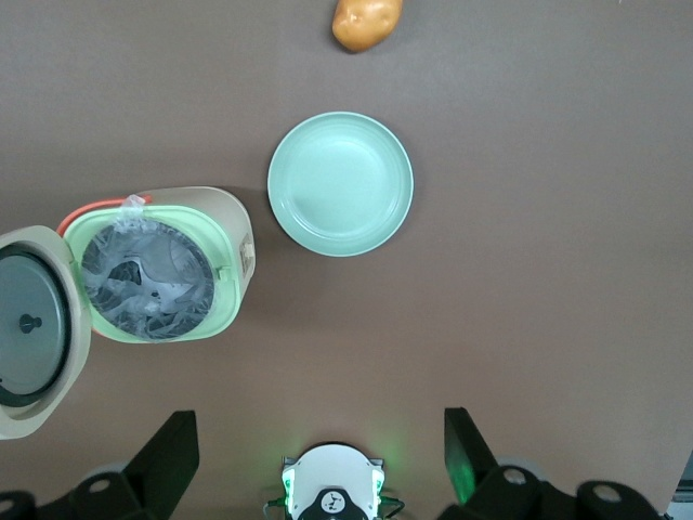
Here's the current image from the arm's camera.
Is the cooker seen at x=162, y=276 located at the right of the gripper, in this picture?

No

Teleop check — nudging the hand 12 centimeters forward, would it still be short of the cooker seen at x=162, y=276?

Yes

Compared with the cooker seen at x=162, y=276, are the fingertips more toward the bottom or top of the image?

Bottom

